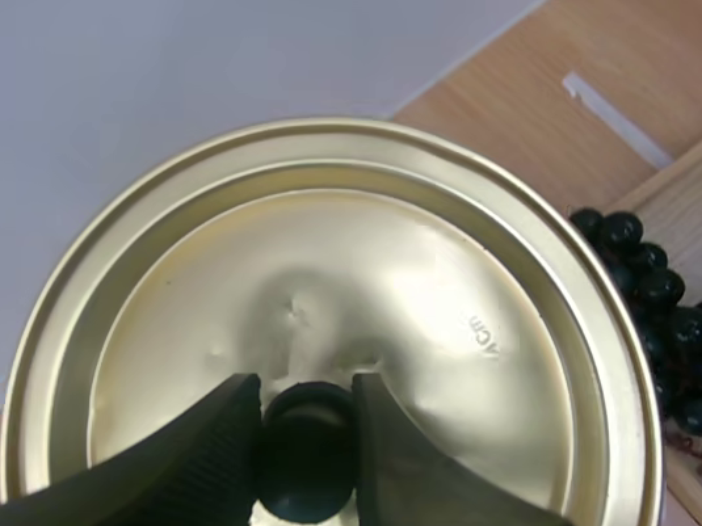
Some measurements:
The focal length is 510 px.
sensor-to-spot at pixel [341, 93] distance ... 37.1 centimetres
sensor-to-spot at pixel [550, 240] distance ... 13.2 centimetres
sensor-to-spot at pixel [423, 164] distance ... 13.9 centimetres
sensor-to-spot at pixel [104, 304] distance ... 14.7 centimetres
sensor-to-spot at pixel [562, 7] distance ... 36.3 centimetres
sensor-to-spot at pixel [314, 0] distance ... 38.7 centimetres
